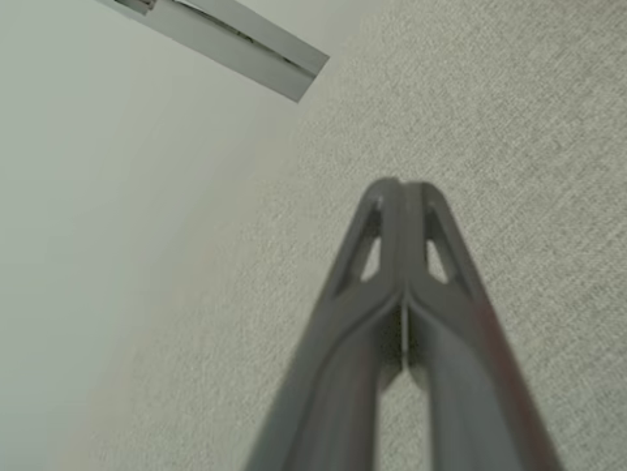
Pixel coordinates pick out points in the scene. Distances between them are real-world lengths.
How far would I have to move to get from point (519, 11) to point (518, 8) in a straight line? -> 3 mm
depth check: point (519, 11) vs point (595, 108), which is farther -> point (519, 11)
I'm trying to figure out if point (501, 148) or point (372, 60) is closer to the camera. Which? -> point (501, 148)
Please verify whether the lens is less than 100 mm from point (477, 140). Write 1 for yes and 0 for no. -> 0
I want to know how far point (595, 108) is from point (501, 148). -> 40 mm
